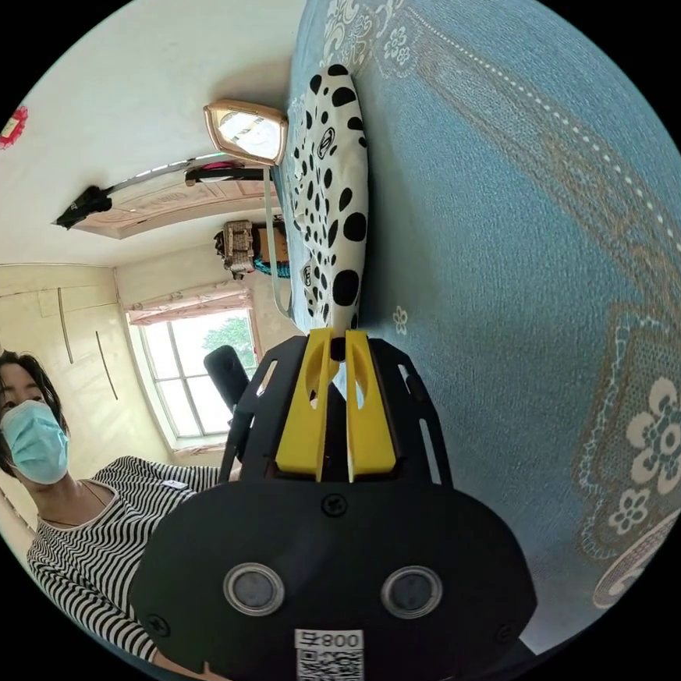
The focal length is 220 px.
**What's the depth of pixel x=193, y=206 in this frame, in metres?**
1.807

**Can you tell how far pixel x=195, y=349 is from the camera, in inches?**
145.4

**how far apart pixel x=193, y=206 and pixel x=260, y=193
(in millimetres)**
789

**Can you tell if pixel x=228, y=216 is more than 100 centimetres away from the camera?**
yes

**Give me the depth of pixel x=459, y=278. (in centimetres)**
10.8

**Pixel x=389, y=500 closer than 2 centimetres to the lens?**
no

